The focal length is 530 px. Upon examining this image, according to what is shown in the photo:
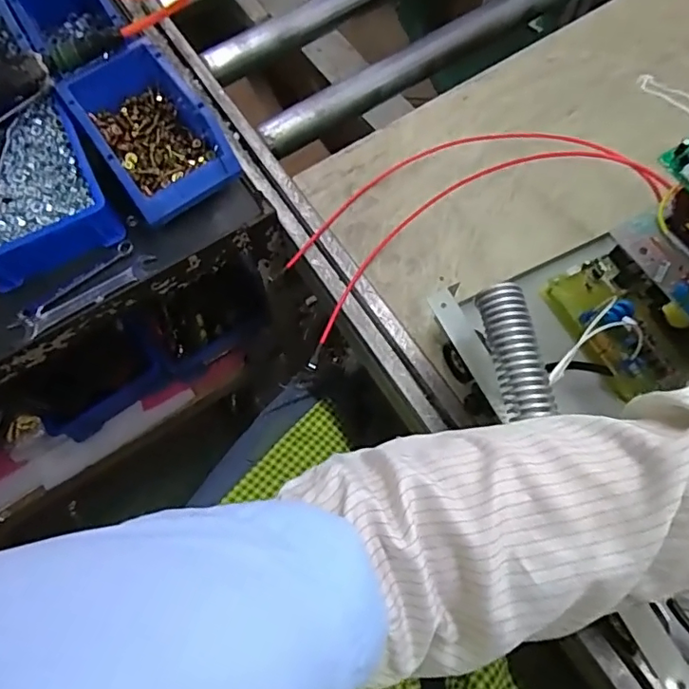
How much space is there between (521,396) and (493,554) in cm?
14.5

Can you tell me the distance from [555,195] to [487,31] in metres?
0.289

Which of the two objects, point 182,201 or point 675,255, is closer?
point 675,255

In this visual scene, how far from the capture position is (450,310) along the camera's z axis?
0.447m

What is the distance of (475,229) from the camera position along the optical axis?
1.863ft

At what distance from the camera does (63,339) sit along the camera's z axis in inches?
20.81

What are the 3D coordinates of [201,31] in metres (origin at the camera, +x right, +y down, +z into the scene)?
(-0.287, -0.630, 1.040)

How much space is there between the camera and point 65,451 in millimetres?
876

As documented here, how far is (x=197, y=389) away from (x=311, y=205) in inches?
18.13

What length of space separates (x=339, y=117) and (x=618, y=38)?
1.153ft

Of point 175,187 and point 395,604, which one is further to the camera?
point 175,187

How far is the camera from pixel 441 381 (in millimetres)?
514

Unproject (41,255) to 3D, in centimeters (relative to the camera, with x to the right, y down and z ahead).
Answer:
(-30.2, -8.9, 51.9)

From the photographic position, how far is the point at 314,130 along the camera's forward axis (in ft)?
2.154

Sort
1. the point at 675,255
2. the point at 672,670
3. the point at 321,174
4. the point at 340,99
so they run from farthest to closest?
the point at 340,99 → the point at 321,174 → the point at 675,255 → the point at 672,670

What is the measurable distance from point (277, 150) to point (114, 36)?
20.7 centimetres

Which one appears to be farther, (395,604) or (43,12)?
(43,12)

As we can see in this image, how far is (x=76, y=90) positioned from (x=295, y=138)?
0.245 m

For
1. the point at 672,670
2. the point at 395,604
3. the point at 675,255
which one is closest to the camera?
the point at 395,604

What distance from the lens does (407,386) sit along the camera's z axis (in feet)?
1.679

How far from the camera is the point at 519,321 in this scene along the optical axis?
14.57 inches

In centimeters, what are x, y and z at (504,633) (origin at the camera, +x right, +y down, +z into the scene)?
(6.6, 12.0, 23.1)

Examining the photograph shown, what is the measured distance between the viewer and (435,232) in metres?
0.567
